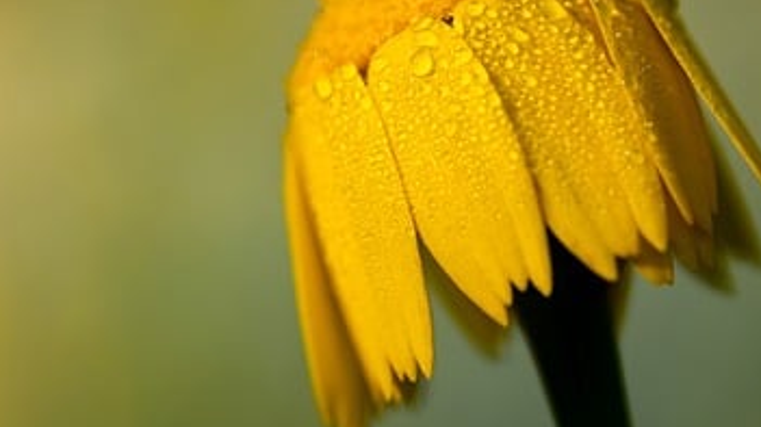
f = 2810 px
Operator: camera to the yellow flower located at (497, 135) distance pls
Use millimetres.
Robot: Roughly 124 millimetres from the viewpoint.
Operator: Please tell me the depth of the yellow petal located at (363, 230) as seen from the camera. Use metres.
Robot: 0.127 metres from the camera.
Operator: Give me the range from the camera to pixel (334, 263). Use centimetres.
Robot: Somewhere near 13.1 centimetres.
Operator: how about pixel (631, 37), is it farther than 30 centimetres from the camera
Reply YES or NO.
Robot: NO
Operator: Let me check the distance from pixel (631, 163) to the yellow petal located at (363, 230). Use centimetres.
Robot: Around 1.3 centimetres, point to point.
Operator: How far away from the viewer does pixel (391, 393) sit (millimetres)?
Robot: It's 131 millimetres away.
